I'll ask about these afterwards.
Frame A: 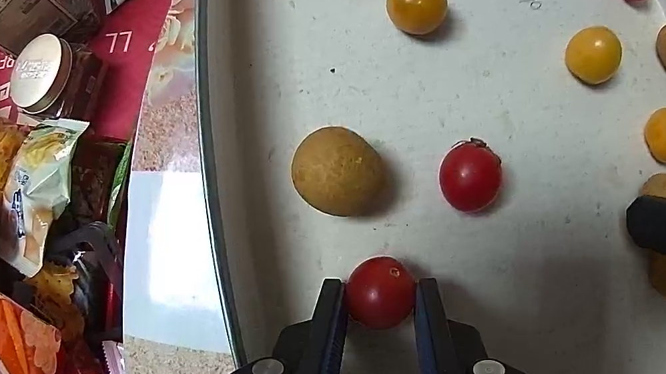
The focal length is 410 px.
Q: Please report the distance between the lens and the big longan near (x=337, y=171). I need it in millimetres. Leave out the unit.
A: 114
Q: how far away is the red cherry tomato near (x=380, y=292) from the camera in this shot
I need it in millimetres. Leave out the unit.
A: 110
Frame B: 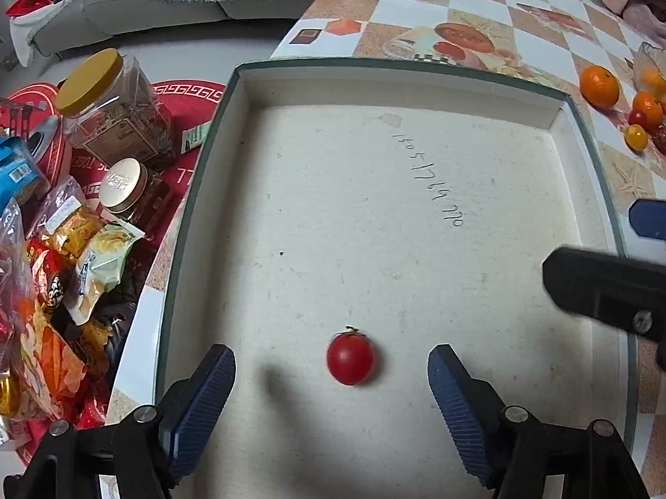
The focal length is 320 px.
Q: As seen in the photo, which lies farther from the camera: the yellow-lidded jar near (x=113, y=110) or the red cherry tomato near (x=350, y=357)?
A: yellow-lidded jar
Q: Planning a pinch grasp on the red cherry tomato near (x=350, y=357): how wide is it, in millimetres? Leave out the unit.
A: 23
